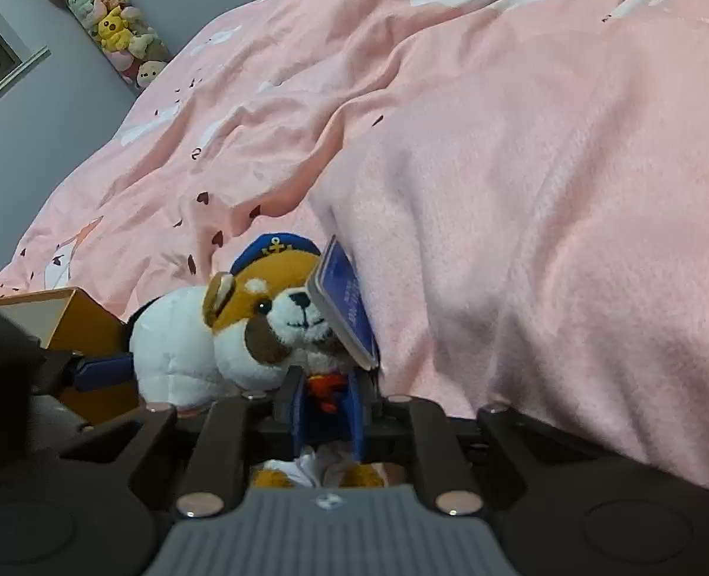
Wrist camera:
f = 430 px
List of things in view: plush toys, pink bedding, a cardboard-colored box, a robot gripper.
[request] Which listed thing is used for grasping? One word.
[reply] Gripper
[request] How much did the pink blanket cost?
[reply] I can't tell the blanket's price from a photo.
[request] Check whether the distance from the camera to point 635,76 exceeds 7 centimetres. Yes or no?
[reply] Yes.
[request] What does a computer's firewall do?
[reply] It monitors network traffic and blocks connections that its rules don't allow.
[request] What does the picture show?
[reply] A dark gripper is in front of a brown-and-white plush animal in a blue cap, with pink patterned bedding behind it and more plush toys in the far corner.
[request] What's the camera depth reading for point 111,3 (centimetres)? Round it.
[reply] Approximately 150 centimetres.
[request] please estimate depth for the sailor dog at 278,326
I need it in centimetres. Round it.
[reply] Approximately 15 centimetres.
